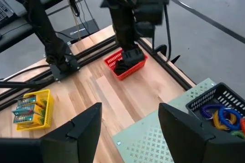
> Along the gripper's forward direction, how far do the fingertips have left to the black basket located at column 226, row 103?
It's 22.5cm.
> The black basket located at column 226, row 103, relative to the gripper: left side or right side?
Right, judging by the image.
